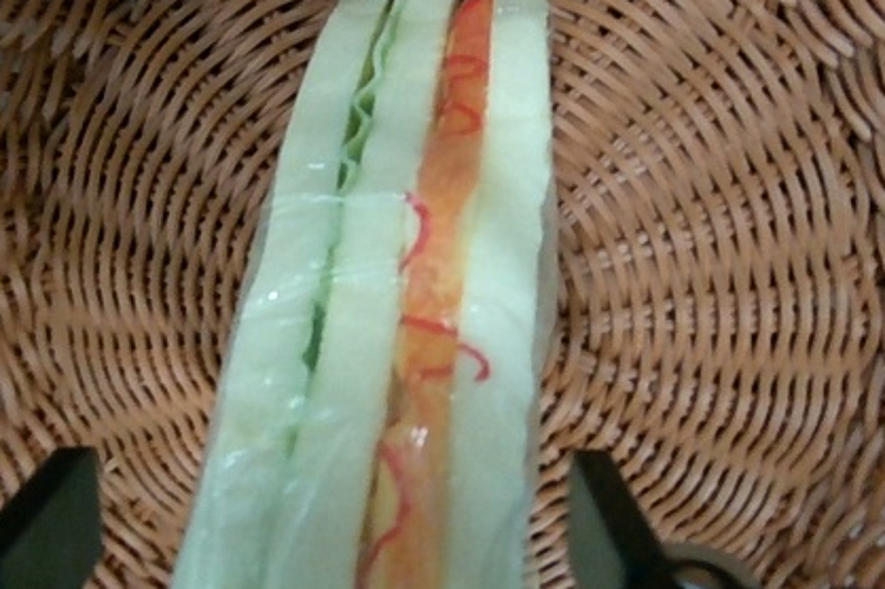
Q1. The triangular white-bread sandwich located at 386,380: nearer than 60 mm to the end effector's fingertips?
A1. yes

